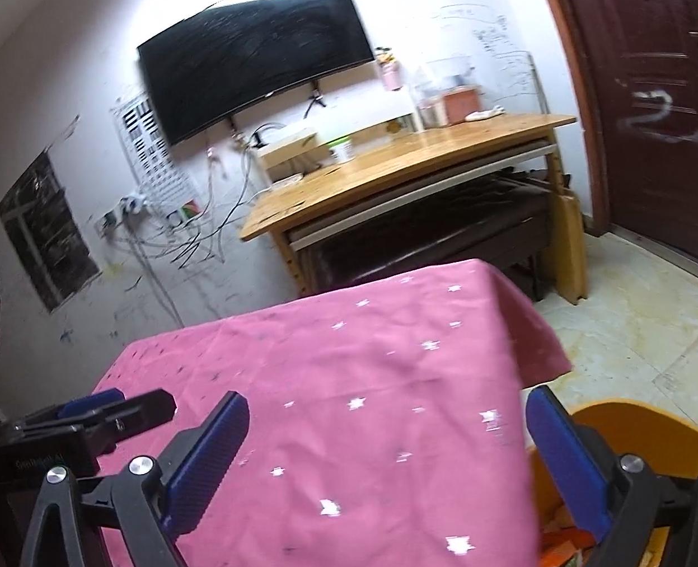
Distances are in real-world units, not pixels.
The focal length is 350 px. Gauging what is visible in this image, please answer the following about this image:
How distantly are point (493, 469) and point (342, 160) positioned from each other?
139.6 cm

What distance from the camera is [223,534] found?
17.3cm

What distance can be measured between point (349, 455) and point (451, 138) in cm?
117.2

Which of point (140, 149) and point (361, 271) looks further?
point (140, 149)

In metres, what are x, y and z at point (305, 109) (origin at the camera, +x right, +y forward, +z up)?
(-0.215, 1.425, 0.793)

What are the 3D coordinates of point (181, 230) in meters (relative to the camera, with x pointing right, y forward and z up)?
(-0.832, 1.538, 0.261)

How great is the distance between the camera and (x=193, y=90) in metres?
1.25

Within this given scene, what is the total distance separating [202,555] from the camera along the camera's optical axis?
16.0cm

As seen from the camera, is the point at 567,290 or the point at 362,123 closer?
the point at 567,290

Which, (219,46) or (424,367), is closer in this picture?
(424,367)

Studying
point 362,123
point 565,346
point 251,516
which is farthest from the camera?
point 362,123

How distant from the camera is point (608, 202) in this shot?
4.832ft

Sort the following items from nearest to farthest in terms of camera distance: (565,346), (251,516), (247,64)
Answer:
(251,516) < (565,346) < (247,64)

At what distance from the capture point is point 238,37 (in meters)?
1.18

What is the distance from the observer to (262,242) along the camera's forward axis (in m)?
1.63

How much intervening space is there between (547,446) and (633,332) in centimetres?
133.7

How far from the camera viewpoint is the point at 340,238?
1245 mm

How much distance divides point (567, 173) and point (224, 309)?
2050 mm

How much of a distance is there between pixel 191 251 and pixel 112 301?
605mm

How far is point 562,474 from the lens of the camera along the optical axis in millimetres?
71

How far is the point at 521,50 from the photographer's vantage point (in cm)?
140.9

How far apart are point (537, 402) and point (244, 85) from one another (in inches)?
62.58

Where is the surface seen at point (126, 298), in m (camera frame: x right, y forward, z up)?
(-1.234, 1.608, -0.070)
